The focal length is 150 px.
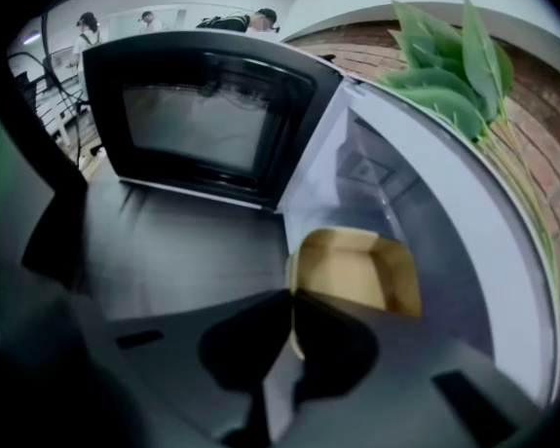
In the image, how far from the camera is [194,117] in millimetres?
145

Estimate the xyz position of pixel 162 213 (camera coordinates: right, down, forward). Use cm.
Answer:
(-20.5, -1.6, 22.0)

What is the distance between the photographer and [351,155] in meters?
0.209

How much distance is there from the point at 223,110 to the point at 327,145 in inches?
5.27

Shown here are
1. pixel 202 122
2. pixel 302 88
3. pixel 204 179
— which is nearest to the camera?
pixel 302 88

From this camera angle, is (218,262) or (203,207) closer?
(218,262)

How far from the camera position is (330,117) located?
13.4 centimetres

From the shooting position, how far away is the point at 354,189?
0.277 metres

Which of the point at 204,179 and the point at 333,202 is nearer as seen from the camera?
the point at 204,179

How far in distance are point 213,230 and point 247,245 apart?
6.2 cm

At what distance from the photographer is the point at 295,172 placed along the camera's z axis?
210mm

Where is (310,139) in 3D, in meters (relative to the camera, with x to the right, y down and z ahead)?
(0.037, -0.106, 0.166)

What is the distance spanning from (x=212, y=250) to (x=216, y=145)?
15.5cm

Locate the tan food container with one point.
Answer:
(356, 270)

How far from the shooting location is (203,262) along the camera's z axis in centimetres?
20.4

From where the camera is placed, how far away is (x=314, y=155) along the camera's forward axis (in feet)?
0.578

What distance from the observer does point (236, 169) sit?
0.223m

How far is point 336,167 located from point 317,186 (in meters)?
0.048
